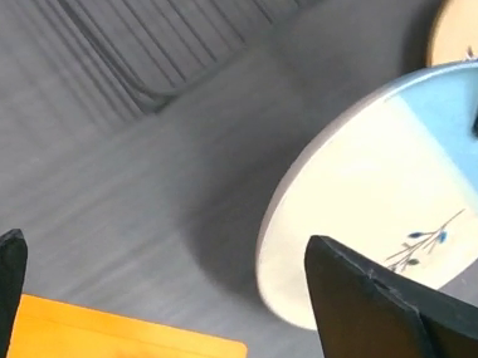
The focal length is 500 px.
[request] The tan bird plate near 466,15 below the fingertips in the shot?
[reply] no
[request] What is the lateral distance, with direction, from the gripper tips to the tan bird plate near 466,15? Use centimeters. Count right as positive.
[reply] 26.4
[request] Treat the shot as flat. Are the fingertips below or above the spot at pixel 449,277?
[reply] above
